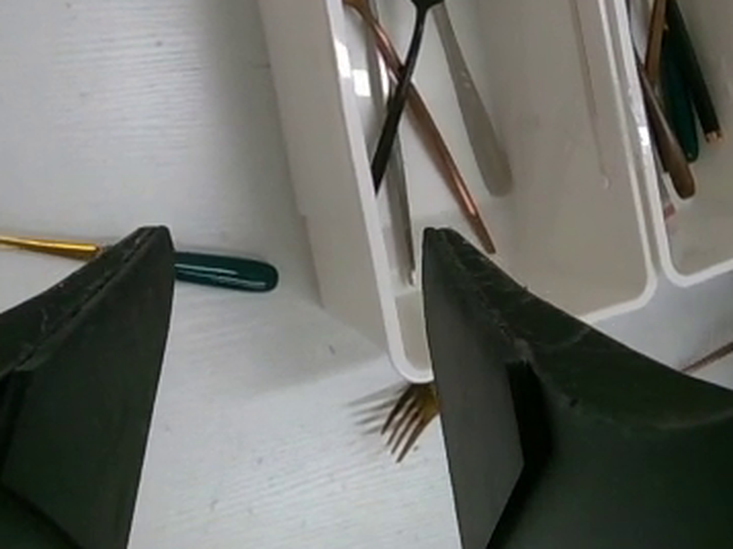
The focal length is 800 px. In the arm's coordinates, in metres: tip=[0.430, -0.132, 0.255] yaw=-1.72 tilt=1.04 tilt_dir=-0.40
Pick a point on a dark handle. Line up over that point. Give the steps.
Dark handle: pixel (224, 271)
Where the gripper would land: (113, 244)
Gap right in the image: about 0.050 m
Gap up in the image: about -0.013 m
Image right, in the arm's axes = (cos(yaw), sin(yaw)) = (cos(-1.72), sin(-1.72)) = (-0.149, -0.989)
Image up, in the arm's axes = (-sin(yaw), cos(yaw)) = (0.989, -0.149)
Move = gap right * image right + gap up * image up = 0.050 * (-0.149, -0.989) + (-0.013) * (0.989, -0.149) = (-0.020, -0.048) m
New position = tip + move = (0.430, -0.132) + (-0.020, -0.048) = (0.410, -0.180) m
Distance to move = sqrt((-0.020)^2 + (-0.048)^2) = 0.052 m
Lined up before moving (within 0.02 m)? 0.052 >= 0.02, so no
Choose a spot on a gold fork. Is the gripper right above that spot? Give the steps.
Gold fork: pixel (404, 418)
Where the gripper would land: (113, 244)
Gap right in the image: about 0.151 m
Gap up in the image: about -0.093 m
Image right, in the arm's axes = (cos(yaw), sin(yaw)) = (cos(-1.72), sin(-1.72)) = (-0.149, -0.989)
Image up, in the arm's axes = (-sin(yaw), cos(yaw)) = (0.989, -0.149)
Move = gap right * image right + gap up * image up = 0.151 * (-0.149, -0.989) + (-0.093) * (0.989, -0.149) = (-0.114, -0.135) m
New position = tip + move = (0.430, -0.132) + (-0.114, -0.135) = (0.316, -0.267) m
Distance to move = sqrt((-0.114)^2 + (-0.135)^2) = 0.177 m
Lined up (within 0.02 m)? 0.177 >= 0.02, so no
